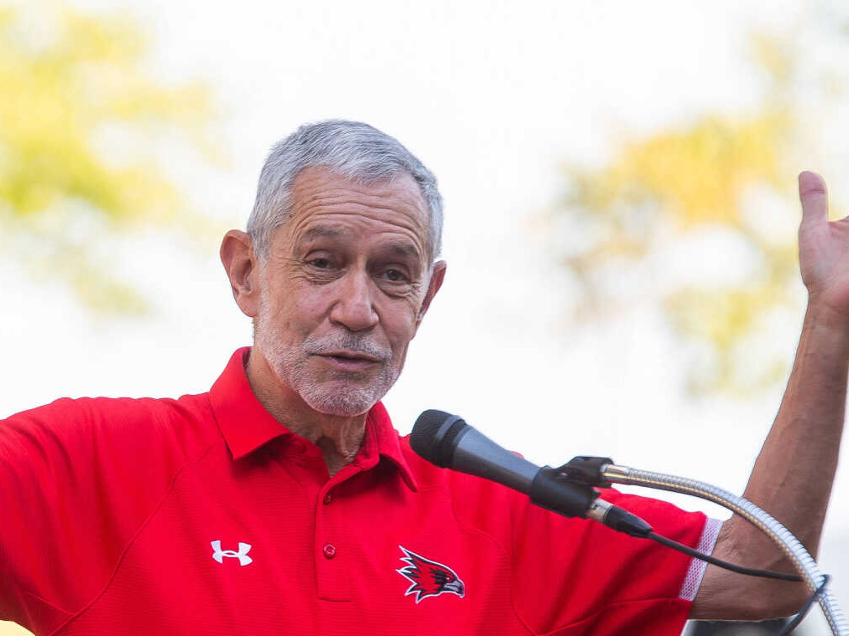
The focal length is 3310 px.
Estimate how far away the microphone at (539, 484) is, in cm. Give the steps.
Edge pixels: (415, 420), (650, 537)
Actual size across the line of sight ≈ 39.9 cm
Apparent size = √((650 − 415)² + (537 − 420)²) = 263 px
Distance = focal length × actual size / apparent size = 3310 × 39.9 / 263 = 502.2 cm
